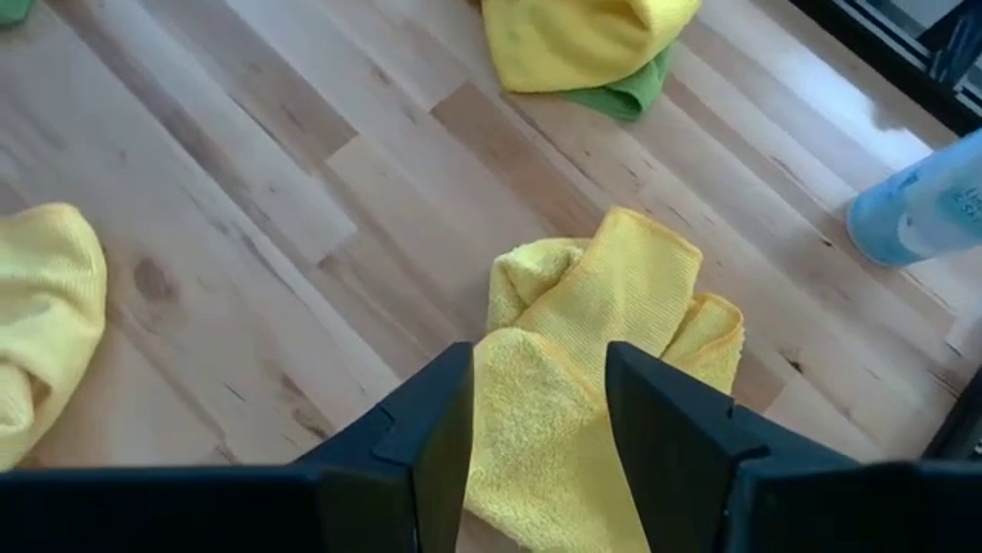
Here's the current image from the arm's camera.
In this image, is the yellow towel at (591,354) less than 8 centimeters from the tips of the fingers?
Nope
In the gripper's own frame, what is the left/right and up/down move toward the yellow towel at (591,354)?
Right: 4.0 centimeters, then down: 8.4 centimeters
